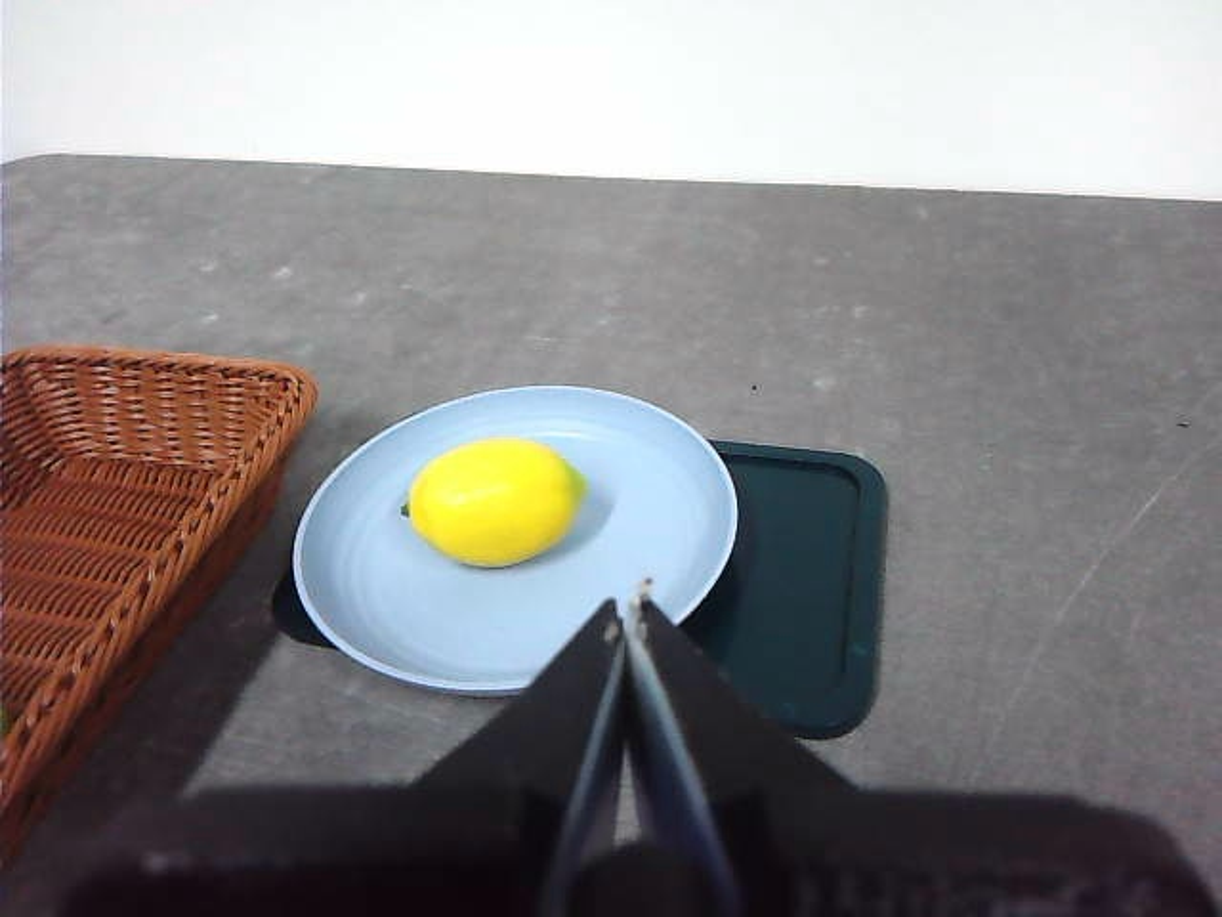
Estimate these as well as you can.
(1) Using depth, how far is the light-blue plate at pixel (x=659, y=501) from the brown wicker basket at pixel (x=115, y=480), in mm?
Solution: ~292 millimetres
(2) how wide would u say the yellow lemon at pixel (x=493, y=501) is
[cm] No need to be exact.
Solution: ~6 centimetres
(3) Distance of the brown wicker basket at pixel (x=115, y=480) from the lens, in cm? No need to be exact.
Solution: ~46 centimetres
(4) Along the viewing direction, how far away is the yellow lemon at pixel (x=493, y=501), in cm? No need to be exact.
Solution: ~36 centimetres
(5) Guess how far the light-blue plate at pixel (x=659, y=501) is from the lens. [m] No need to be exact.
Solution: ~0.42 metres
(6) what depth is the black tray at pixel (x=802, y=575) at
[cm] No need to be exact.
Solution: ~39 centimetres
